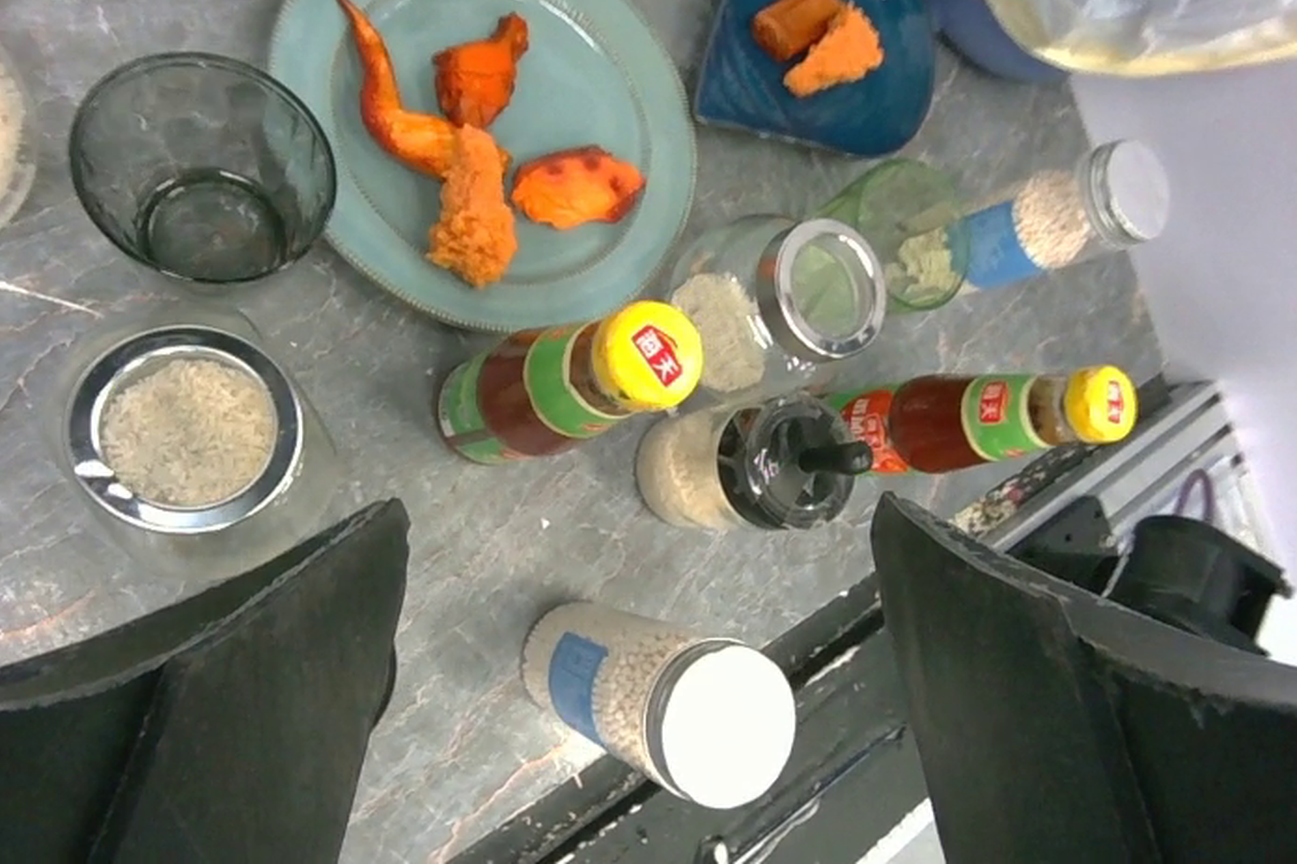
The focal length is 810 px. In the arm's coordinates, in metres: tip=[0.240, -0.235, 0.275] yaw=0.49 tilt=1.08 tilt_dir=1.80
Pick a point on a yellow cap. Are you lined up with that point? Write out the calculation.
Yellow cap: at (646, 340)
Spot straight below the gripper: (399, 531)
Gap right in the picture ≈ 0.037 m
Gap up in the picture ≈ 0.055 m
Picture right, in the arm's axes = (cos(yaw), sin(yaw)) = (cos(0.49), sin(0.49)) = (0.882, 0.471)
Picture up, in the arm's axes = (-sin(yaw), cos(yaw)) = (-0.471, 0.882)
Move = gap right * picture right + gap up * picture up = 0.037 * (0.882, 0.471) + 0.055 * (-0.471, 0.882) = (0.007, 0.066) m
New position = tip + move = (0.240, -0.235) + (0.007, 0.066) = (0.247, -0.169) m
Length of the move = sqrt(0.007^2 + 0.066^2) = 0.066 m
Lined up (within 0.02 m)? 0.066 >= 0.02, so no
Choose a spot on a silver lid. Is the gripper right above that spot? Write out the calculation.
Silver lid: at (180, 342)
Spot straight below the gripper: (399, 531)
Gap right in the picture ≈ -0.089 m
Gap up in the picture ≈ 0.060 m
Picture right, in the arm's axes = (cos(yaw), sin(yaw)) = (cos(0.49), sin(0.49)) = (0.882, 0.471)
Picture up, in the arm's axes = (-sin(yaw), cos(yaw)) = (-0.471, 0.882)
Move = gap right * picture right + gap up * picture up = -0.089 * (0.882, 0.471) + 0.060 * (-0.471, 0.882) = (-0.107, 0.011) m
New position = tip + move = (0.240, -0.235) + (-0.107, 0.011) = (0.133, -0.224) m
Length of the move = sqrt((-0.107)^2 + 0.011^2) = 0.108 m
Lined up (within 0.02 m)? 0.108 >= 0.02, so no
